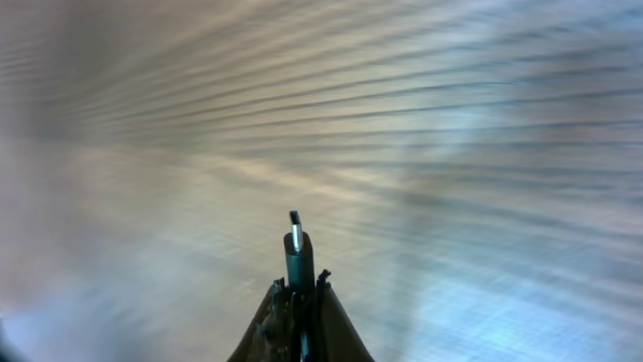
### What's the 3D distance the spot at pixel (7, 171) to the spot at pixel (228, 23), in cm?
As the crow flies, the spot at pixel (7, 171) to the spot at pixel (228, 23) is 42.7 cm.

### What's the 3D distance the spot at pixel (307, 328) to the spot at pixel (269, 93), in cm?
As the crow flies, the spot at pixel (307, 328) to the spot at pixel (269, 93) is 13.4 cm.

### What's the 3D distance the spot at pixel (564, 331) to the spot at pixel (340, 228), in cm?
As the crow flies, the spot at pixel (564, 331) to the spot at pixel (340, 228) is 10.0 cm.

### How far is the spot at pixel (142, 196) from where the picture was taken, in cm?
From where the picture was taken, the spot at pixel (142, 196) is about 27.2 cm away.

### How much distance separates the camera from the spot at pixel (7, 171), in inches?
The distance from the camera to the spot at pixel (7, 171) is 16.7 in.

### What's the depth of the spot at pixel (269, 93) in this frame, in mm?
Seen from the camera, the spot at pixel (269, 93) lies at a depth of 182 mm.

